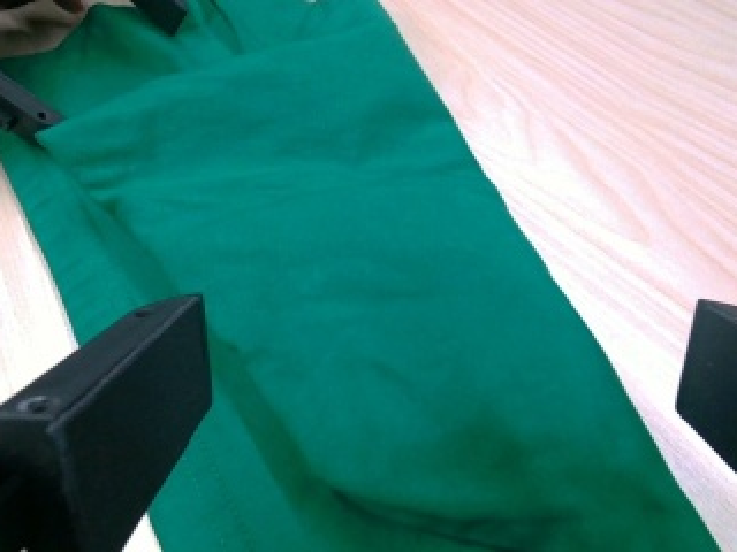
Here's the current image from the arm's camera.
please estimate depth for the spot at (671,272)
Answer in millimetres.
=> About 177 mm
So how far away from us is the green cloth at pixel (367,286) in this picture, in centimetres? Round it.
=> About 17 cm
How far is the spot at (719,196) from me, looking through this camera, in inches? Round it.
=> About 8 in
